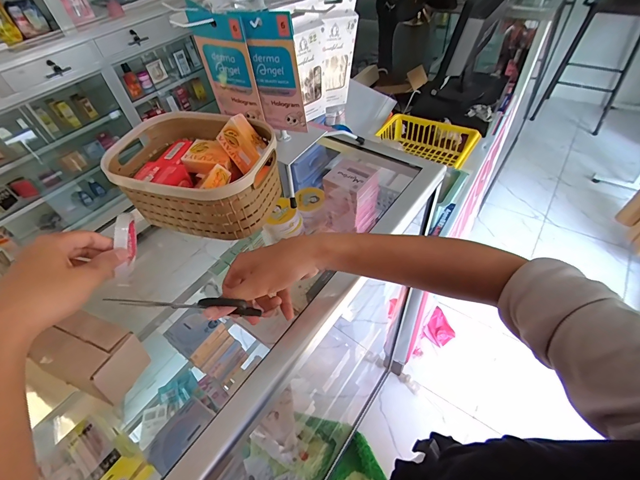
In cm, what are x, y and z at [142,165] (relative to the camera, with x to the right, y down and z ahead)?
(-26.2, -11.0, 47.1)

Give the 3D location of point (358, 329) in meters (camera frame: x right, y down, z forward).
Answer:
(0.162, 0.379, 1.350)

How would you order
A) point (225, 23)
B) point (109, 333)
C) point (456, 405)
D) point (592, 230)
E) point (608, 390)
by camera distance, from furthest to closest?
point (592, 230)
point (456, 405)
point (225, 23)
point (109, 333)
point (608, 390)

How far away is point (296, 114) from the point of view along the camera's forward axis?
42.6 centimetres

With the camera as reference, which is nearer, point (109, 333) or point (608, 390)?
point (608, 390)

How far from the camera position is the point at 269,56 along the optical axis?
0.38 meters

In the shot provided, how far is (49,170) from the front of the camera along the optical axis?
1430 millimetres

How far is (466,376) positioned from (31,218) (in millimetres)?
2045

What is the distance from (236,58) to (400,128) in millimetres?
672

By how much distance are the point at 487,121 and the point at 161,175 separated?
87.0cm

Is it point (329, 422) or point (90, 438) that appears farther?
point (329, 422)

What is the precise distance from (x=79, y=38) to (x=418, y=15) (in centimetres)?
139.7

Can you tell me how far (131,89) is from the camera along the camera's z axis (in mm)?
1585

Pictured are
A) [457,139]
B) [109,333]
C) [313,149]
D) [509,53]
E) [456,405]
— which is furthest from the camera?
[456,405]

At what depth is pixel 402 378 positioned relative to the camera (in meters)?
1.28

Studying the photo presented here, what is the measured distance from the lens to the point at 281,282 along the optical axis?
29.8 centimetres

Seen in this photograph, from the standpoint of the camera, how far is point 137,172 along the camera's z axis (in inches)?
18.23

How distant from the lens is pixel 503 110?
3.416 feet

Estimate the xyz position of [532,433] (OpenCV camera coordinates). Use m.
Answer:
(0.757, 0.690, 1.138)

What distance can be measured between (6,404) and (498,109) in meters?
1.23

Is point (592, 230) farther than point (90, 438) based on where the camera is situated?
Yes

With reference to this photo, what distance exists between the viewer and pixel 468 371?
1.28m

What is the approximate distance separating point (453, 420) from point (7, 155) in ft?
6.77
